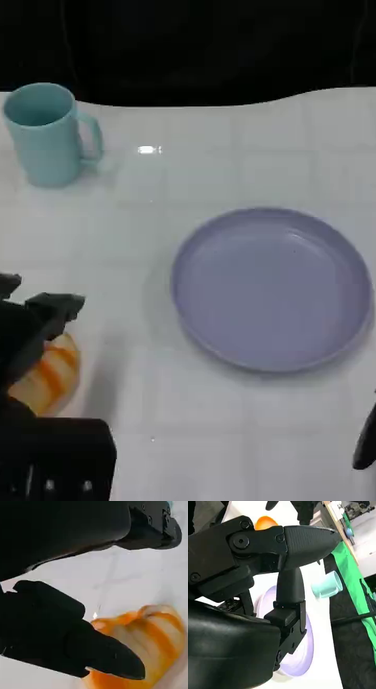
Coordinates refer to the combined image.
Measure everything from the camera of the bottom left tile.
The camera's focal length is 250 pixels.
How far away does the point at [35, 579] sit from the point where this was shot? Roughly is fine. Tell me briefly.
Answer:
The z-distance from the camera to the point at [35, 579] is 20 in.
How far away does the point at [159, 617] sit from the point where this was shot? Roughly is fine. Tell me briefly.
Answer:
The z-distance from the camera to the point at [159, 617] is 8 in.
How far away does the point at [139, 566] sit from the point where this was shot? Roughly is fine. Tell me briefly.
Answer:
The z-distance from the camera to the point at [139, 566] is 14 in.
